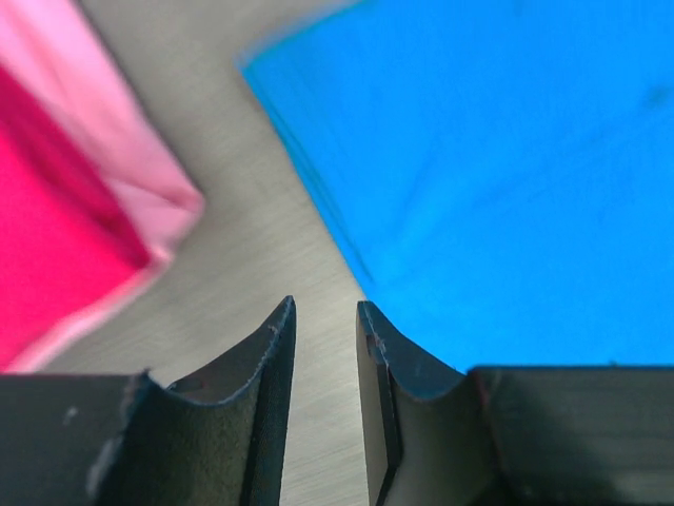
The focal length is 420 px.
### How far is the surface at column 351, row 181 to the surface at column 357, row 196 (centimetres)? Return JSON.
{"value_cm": 0.9}

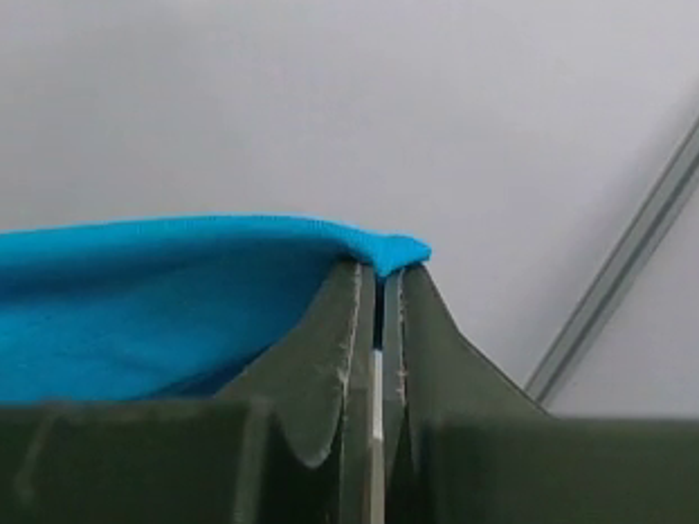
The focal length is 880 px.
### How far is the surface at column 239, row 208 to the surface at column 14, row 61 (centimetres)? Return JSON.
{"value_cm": 29.8}

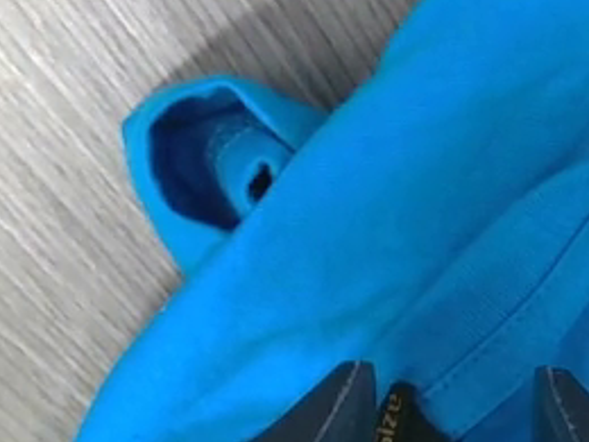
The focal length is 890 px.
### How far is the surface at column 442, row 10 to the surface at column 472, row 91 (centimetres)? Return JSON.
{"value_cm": 1.4}

